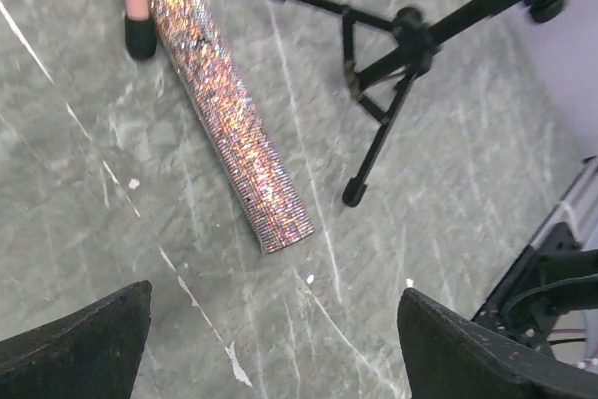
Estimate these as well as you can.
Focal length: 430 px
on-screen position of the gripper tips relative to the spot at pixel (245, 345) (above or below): above
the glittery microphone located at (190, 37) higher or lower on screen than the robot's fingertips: higher
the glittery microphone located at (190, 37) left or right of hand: left
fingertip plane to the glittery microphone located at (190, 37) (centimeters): 19.2
